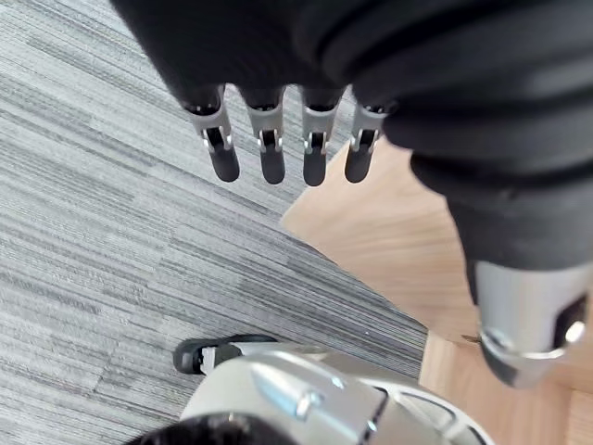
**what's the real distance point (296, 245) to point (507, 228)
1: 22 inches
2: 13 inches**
1

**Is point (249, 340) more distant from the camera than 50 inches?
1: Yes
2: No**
2

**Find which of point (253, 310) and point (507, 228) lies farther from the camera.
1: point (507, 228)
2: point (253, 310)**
2

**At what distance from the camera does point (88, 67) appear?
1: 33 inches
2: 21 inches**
2

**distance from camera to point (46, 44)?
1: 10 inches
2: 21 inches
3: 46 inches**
2

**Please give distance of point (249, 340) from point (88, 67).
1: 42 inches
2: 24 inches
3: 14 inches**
2

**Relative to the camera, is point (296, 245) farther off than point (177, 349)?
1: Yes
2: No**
1

